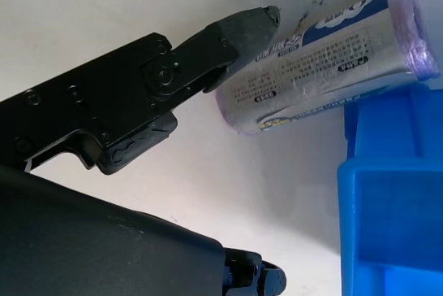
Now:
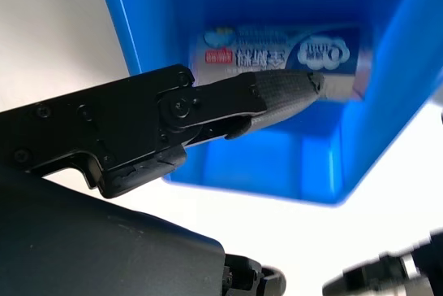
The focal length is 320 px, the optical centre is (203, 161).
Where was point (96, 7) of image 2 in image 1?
[302, 186]
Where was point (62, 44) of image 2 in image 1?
[261, 205]
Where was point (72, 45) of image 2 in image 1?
[270, 207]
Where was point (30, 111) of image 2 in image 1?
on the gripper
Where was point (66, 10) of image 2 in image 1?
[274, 186]
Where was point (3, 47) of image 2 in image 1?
[209, 205]
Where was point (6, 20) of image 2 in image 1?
[219, 190]
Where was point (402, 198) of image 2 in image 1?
out of view
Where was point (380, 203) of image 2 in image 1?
out of view
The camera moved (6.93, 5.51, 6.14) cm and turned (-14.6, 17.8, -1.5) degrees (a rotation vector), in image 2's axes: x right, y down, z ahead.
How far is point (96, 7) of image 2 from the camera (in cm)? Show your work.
Match in image 1: (302, 186)
Lens distortion: small
Corrected for the turn = (302, 186) rotated by (14.6, -17.8, 1.5) degrees = (200, 105)
Parallax in x = 200 - 96 = 104 px
Pixels from centre = 200 - 203 = -3 px
Depth = (focal length · move right - pixels from centre · move ahead) / parallax = (320 · 6.93 - (-3) · 6.14) / 104 = (2217.6 - (-18.42)) / 104 = 2236.02 / 104 = 21.5 cm
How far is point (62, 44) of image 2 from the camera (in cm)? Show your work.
Match in image 1: (261, 205)
Lens distortion: small
Corrected for the turn = (261, 205) rotated by (14.6, -17.8, 1.5) degrees = (160, 123)
Parallax in x = 160 - 62 = 98 px
Pixels from centre = 160 - 203 = -43 px
Depth = (focal length · move right - pixels from centre · move ahead) / parallax = (320 · 6.93 - (-43) · 6.14) / 98 = (2217.6 - (-264.02)) / 98 = 2481.62 / 98 = 25.3 cm
